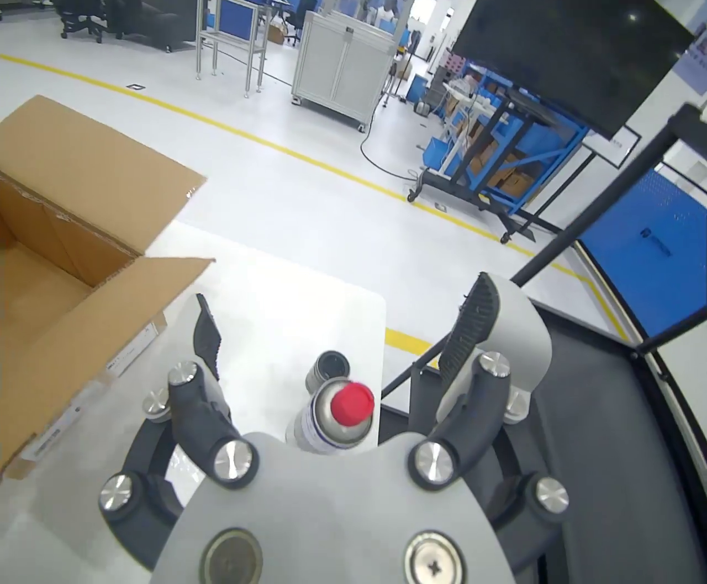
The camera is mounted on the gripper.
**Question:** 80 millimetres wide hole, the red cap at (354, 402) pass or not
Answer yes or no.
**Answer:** yes

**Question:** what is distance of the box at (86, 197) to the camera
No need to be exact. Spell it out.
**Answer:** two hundred eighty-three millimetres

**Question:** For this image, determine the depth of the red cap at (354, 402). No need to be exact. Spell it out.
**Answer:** two hundred forty-one millimetres

